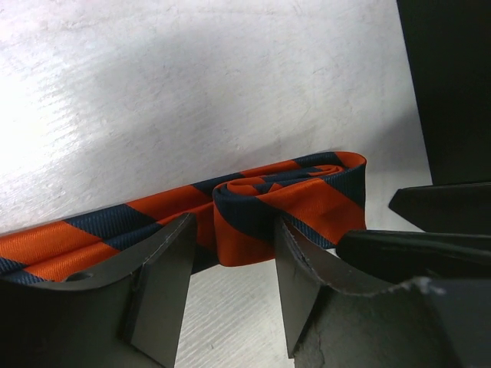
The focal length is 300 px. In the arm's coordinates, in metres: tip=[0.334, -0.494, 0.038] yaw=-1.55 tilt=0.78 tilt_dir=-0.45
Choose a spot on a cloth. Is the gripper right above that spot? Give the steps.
Cloth: pixel (316, 189)
Where the gripper would land: (233, 222)
Offset right in the image ~ 0.028 m
Offset up in the image ~ 0.019 m
Image right, in the arm's axes = (cos(yaw), sin(yaw)) = (cos(-1.55), sin(-1.55)) = (0.021, -1.000)
Image up, in the arm's axes = (-sin(yaw), cos(yaw)) = (1.000, 0.021)
Move = offset right * image right + offset up * image up = 0.028 * (0.021, -1.000) + 0.019 * (1.000, 0.021) = (0.020, -0.028) m
New position = tip + move = (0.334, -0.494) + (0.020, -0.028) = (0.354, -0.522) m
Length of the move = sqrt(0.020**2 + (-0.028)**2) = 0.034 m
Lined up (within 0.02 m)? 0.034 >= 0.02, so no
